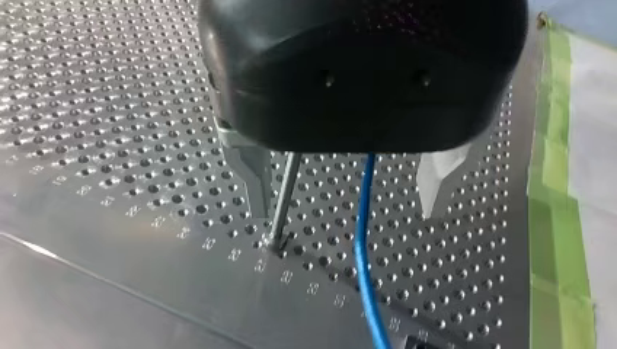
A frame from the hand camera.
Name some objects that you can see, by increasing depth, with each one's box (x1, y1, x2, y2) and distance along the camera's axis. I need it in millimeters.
1. metal rod: [271, 153, 301, 250]; 265 mm
2. green tape: [528, 23, 595, 349]; 336 mm

